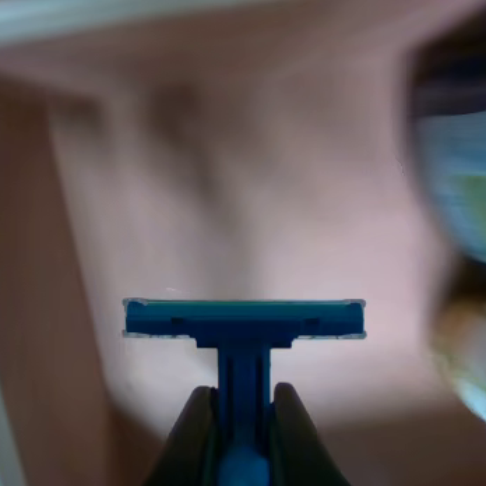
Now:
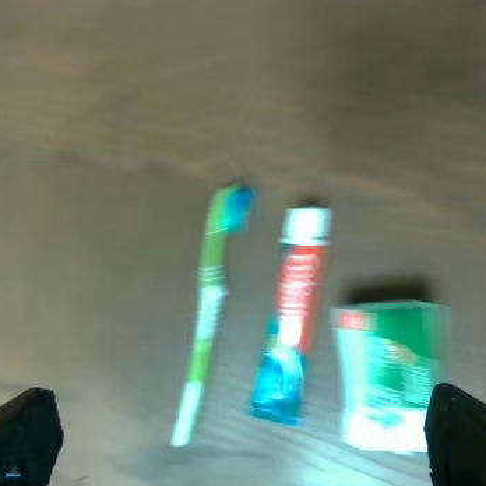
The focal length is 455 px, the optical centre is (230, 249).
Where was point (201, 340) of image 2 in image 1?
out of view
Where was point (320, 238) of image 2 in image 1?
out of view
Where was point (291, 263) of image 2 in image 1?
out of view
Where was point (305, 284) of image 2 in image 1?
out of view
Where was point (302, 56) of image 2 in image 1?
out of view
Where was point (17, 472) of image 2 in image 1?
on the gripper
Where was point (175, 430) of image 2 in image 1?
out of view
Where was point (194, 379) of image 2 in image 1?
out of view
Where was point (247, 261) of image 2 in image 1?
out of view
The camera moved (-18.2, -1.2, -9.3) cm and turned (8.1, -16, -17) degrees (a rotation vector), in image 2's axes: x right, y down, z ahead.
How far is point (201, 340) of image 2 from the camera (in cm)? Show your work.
Same point in image 1: out of view, so can't triangulate
Depth ≈ 32.4 cm
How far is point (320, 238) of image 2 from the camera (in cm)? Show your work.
Same point in image 1: out of view, so can't triangulate
Depth ≈ 29.7 cm
